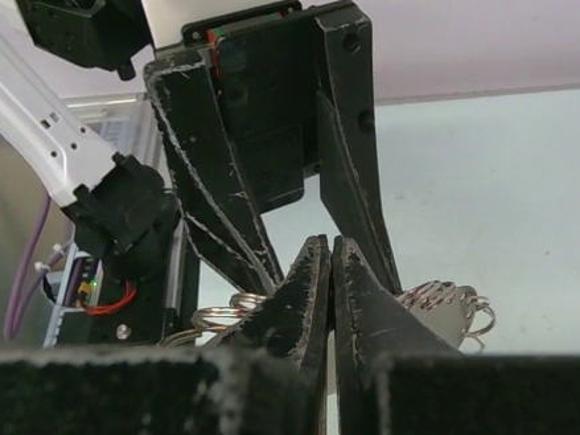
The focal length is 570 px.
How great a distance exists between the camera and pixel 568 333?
551 millimetres

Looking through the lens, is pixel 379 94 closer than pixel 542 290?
No

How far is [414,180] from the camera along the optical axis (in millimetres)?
694

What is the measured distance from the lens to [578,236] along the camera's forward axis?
2.035 ft

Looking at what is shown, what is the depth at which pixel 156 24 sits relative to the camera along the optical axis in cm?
21.1

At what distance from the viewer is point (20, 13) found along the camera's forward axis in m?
0.329

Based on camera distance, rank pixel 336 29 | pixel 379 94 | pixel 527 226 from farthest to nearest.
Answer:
pixel 379 94 → pixel 527 226 → pixel 336 29

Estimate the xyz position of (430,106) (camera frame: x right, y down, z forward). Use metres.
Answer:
(0.198, -0.156, 0.779)

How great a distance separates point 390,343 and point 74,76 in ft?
2.764

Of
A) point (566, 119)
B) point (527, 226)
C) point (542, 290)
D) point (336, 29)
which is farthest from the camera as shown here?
point (566, 119)

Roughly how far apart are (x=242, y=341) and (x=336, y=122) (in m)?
0.156

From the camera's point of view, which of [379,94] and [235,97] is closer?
[235,97]

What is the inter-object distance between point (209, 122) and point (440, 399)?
18.6cm

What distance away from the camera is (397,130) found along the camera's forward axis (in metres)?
0.754

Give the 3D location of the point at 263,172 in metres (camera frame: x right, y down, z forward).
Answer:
(-0.011, -0.021, 0.260)

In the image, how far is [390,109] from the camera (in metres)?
0.780

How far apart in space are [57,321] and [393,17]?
0.559 meters

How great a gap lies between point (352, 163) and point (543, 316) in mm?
428

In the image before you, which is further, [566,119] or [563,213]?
[566,119]

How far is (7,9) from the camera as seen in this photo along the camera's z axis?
0.340 m

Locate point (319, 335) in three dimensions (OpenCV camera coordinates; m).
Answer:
(0.005, 0.017, 0.086)

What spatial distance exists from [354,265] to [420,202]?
57.3cm

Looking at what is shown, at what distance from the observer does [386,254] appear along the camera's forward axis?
0.232 m
